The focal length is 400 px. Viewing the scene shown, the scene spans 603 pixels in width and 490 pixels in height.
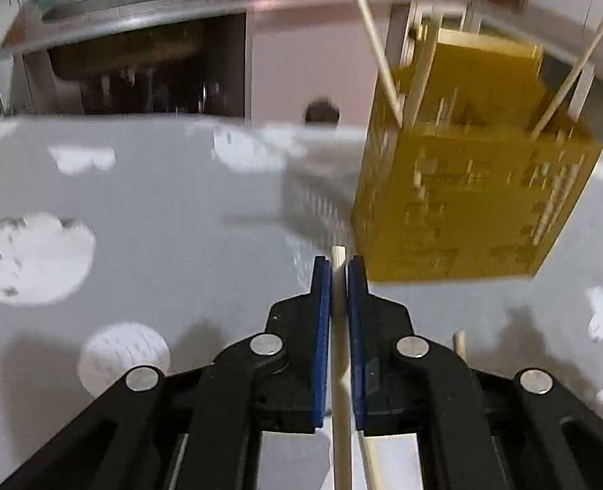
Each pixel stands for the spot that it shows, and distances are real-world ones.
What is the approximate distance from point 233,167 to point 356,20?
982 mm

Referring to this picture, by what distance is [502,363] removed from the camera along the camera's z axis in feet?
0.783

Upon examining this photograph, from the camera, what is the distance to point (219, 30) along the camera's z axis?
0.970 meters

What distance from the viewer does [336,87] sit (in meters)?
1.239

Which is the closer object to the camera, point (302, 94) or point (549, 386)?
point (549, 386)

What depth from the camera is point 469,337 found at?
0.835ft

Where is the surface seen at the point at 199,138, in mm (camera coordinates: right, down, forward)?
(-104, -104, 382)

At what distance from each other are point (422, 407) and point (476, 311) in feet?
0.747

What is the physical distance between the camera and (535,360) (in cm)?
23.7

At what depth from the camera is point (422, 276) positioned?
0.282 metres

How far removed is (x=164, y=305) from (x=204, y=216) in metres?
0.088

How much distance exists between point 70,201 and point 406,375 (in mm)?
331

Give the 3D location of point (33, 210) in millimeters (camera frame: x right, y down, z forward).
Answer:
(-240, -18, 296)

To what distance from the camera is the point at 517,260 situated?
10.89 inches

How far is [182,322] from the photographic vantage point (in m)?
0.251

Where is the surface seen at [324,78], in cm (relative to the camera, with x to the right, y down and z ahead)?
(6.7, -52.5, 118.0)

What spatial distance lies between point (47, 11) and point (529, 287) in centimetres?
120.2

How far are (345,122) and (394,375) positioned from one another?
1392 mm

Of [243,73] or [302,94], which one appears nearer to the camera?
[243,73]

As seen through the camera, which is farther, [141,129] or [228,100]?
[228,100]

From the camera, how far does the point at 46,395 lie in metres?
0.199

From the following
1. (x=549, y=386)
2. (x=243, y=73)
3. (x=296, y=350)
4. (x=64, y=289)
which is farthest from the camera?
(x=243, y=73)

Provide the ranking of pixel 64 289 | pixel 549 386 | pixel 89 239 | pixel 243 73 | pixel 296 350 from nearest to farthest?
pixel 549 386 → pixel 296 350 → pixel 64 289 → pixel 89 239 → pixel 243 73
